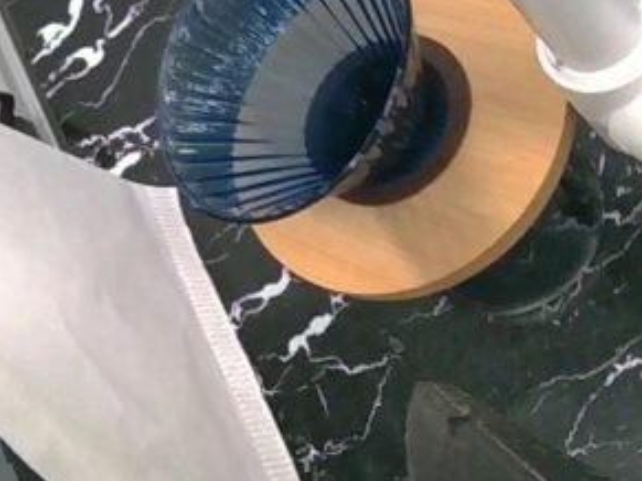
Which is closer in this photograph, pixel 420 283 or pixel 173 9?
pixel 420 283

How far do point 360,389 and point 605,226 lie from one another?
0.13 meters

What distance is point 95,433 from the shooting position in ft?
0.49

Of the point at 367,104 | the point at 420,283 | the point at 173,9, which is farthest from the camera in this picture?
the point at 173,9

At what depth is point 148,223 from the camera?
192 millimetres

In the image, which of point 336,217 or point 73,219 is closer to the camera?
point 73,219

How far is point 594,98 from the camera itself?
27.0cm

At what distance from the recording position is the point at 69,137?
612 mm

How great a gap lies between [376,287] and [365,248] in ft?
0.05

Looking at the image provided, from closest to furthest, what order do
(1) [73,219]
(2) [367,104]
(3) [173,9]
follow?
(1) [73,219]
(2) [367,104]
(3) [173,9]

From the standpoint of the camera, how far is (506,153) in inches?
12.09

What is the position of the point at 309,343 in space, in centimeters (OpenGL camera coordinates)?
(-0.7, -5.2, -48.9)

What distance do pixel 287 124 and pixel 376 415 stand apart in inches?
7.00

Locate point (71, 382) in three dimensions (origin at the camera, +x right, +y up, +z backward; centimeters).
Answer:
(-4.1, -2.3, -15.1)

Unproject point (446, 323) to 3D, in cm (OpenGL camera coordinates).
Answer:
(5.7, -3.9, -45.6)

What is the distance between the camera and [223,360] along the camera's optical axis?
18.1 cm

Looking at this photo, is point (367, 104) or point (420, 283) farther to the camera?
point (367, 104)

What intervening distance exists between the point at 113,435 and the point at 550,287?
316mm

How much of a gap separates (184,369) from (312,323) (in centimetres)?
32.1

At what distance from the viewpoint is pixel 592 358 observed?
1.383 ft

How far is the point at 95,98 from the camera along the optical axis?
0.61 meters

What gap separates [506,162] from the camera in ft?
1.00
